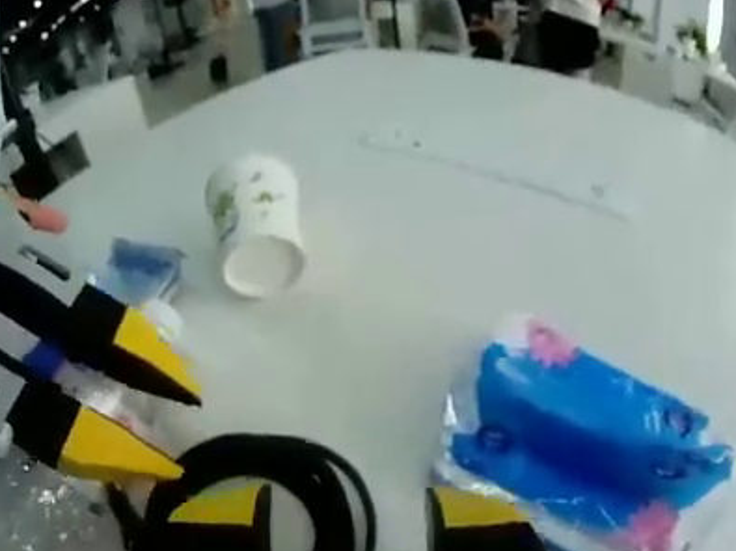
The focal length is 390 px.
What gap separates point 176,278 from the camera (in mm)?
259

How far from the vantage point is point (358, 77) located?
0.71 metres

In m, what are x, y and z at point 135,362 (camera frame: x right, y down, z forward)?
(-0.090, 0.032, 0.132)

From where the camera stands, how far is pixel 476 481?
0.15 m

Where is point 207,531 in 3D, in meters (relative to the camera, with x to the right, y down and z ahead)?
(-0.036, 0.057, 0.070)

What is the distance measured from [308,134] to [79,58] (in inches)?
196.36

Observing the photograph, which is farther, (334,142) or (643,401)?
(334,142)

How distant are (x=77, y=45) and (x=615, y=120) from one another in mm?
5279

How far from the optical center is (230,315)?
24.7 cm

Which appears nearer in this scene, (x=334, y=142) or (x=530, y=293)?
(x=530, y=293)

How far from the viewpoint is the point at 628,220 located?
0.998ft

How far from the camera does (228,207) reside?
241mm

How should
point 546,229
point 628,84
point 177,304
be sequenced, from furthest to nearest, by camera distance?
1. point 628,84
2. point 546,229
3. point 177,304

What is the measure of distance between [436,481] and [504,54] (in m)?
2.56

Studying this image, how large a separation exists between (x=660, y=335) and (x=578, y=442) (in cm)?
13.1

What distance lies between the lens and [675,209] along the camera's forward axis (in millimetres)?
320

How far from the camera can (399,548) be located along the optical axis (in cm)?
13.6

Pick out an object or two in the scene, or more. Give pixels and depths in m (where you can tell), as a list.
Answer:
- clear bottle (53, 514)
- paper cup (261, 222): 0.232 m
- cable (280, 449)
- blue tissue pack (587, 445): 0.135 m
